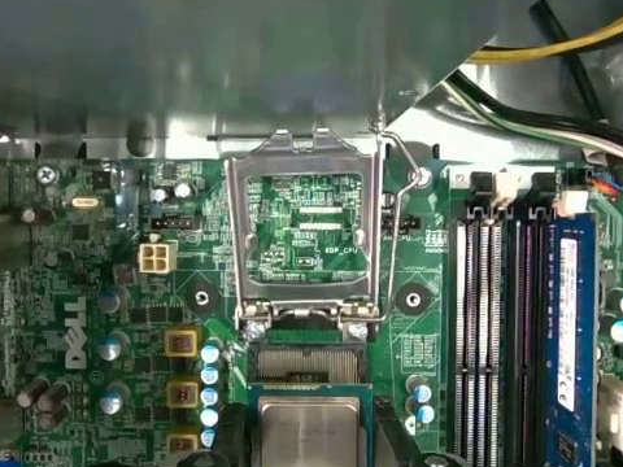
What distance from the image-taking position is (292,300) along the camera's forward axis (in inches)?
7.08

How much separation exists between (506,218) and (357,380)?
0.075 metres

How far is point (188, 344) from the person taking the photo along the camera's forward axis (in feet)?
0.585

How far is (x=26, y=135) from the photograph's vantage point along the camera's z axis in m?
0.181

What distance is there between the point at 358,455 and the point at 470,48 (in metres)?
0.117

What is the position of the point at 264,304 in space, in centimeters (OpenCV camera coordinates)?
(-1.7, 2.5, 18.0)

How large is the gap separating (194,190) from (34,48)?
10.3 cm

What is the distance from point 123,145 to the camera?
0.186 metres

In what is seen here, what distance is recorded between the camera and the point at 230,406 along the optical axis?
0.152m

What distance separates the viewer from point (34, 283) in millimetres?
181

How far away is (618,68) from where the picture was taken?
0.637 ft

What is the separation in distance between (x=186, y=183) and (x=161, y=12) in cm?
10.9

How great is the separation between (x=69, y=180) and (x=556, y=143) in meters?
0.179

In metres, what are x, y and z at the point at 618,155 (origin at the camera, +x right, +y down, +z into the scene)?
(0.103, -0.026, 0.177)

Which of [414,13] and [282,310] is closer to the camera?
[414,13]

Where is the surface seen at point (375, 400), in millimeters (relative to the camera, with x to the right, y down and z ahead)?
(19, 49, 154)

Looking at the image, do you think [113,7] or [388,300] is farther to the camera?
[388,300]

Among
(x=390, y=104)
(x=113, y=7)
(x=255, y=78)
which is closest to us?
(x=113, y=7)

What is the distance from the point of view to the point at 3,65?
0.088 m

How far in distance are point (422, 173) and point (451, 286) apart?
4.2 centimetres

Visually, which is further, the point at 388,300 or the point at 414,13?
the point at 388,300

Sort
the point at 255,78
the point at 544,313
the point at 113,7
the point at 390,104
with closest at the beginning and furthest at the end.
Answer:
the point at 113,7
the point at 255,78
the point at 390,104
the point at 544,313

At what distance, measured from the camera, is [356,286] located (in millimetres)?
179
